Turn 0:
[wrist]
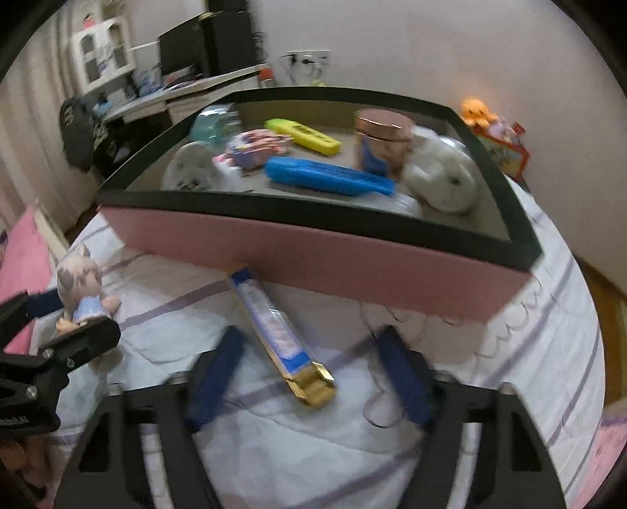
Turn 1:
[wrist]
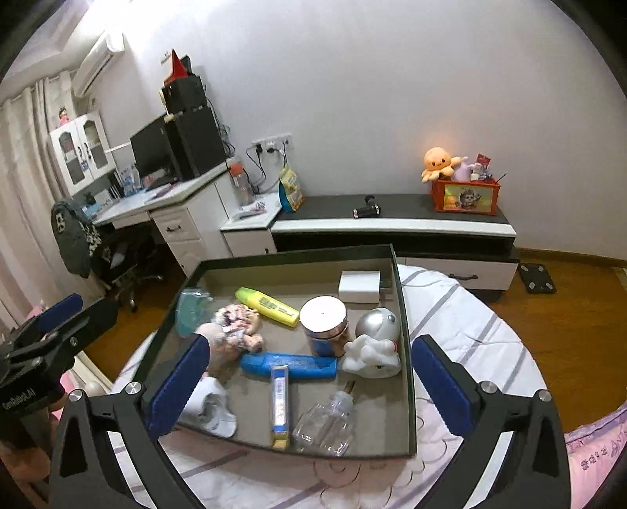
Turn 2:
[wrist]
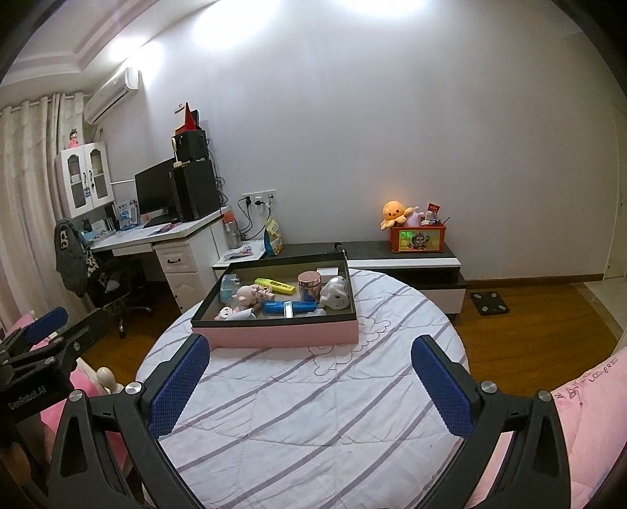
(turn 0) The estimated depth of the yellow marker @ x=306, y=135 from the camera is 0.214 m.
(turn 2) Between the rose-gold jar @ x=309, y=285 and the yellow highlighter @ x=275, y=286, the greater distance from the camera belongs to the yellow highlighter.
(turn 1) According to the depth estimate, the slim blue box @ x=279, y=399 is 0.188 m from the camera.
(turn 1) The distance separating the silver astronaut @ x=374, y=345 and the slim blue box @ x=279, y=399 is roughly 0.095 m.
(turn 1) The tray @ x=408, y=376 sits 0.164 m from the camera.
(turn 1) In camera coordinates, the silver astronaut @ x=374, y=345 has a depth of 0.186 m.
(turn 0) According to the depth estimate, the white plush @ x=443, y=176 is 0.134 m from the camera.
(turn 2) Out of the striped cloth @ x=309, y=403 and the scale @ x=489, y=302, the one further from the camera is the scale.
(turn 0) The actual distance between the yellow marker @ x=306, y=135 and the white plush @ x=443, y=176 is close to 0.141 m.
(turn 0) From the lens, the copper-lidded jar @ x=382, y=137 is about 0.151 m away.
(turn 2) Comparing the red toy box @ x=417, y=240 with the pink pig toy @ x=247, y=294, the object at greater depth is the red toy box.
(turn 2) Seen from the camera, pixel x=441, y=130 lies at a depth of 1.128 m.
